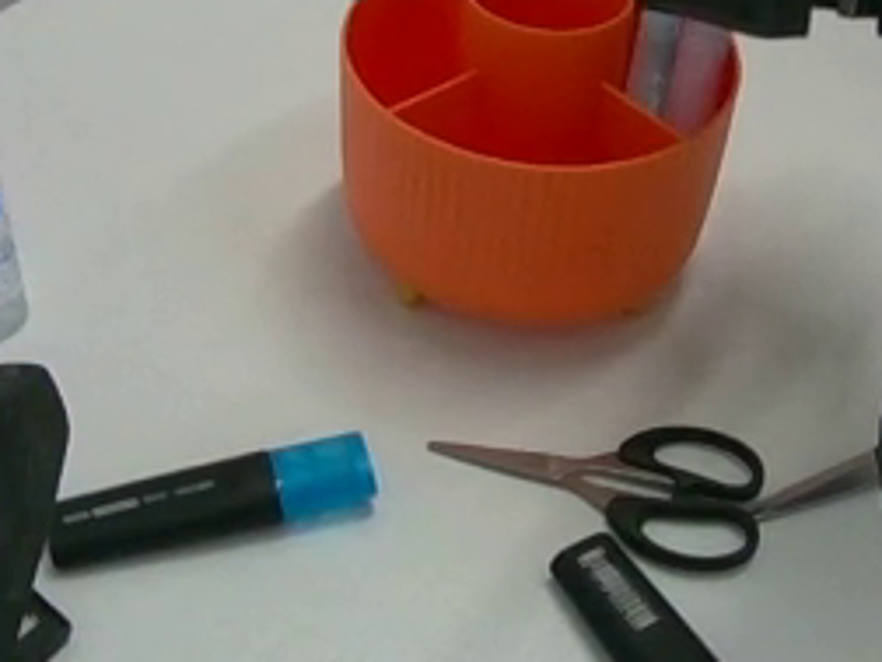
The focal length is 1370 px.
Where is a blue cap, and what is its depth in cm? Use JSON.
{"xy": [323, 474], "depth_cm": 44.5}
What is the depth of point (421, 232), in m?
0.481
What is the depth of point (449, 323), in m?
0.523
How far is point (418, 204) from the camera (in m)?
0.473
